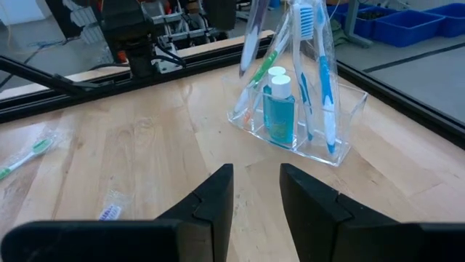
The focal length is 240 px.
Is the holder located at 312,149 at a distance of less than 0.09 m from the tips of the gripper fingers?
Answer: No
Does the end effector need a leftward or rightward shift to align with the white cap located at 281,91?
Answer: For the white cap located at 281,91, it's right.
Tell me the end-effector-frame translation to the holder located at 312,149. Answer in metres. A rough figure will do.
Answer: Move the gripper 0.09 m right, 0.07 m down and 0.19 m forward.
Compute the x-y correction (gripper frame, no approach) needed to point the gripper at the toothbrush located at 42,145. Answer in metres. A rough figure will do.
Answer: You'd move 0.33 m left and 0.10 m down.
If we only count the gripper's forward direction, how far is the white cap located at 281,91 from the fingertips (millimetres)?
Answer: Roughly 177 mm ahead of the tips.
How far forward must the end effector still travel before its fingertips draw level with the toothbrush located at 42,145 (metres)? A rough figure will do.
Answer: Still 0.25 m.
